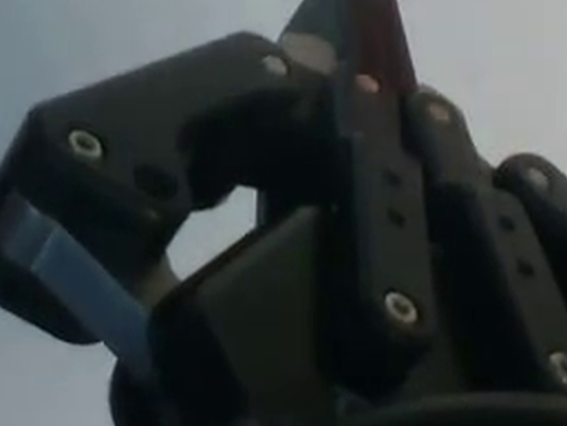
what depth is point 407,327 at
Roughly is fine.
15 centimetres
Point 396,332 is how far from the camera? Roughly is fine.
14 centimetres
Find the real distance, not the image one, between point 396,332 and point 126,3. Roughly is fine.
28 centimetres
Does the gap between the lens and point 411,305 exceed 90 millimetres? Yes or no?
yes
